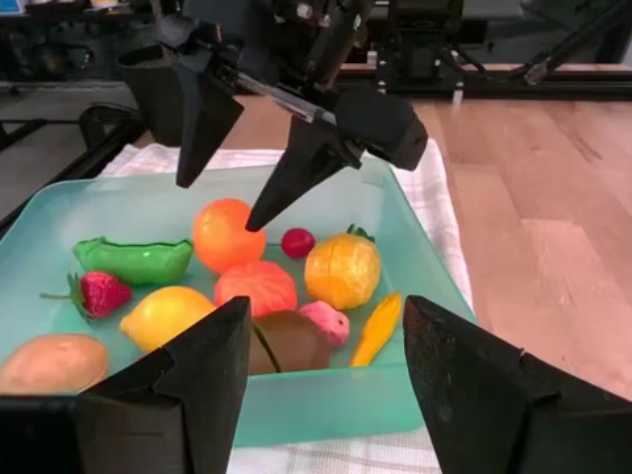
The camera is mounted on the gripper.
**Question:** In a copy of this image mirrored left-to-right, is the orange at (229, 245) to the left or right of the strawberry at (98, 295)?
**Answer:** left

**Question:** A curtain drawn sideways across the camera's view hides the strawberry at (98, 295) sooner than the orange at (229, 245). Was it drawn from the left or right?
**Answer:** left

**Question:** If the green pea pod were nudged away from the picture's centre line, which way would it travel, right or left?
**Answer:** left

**Question:** If you read the photo like a line of Hebrew text, does the green pea pod come after or before the middle?
**Answer:** after

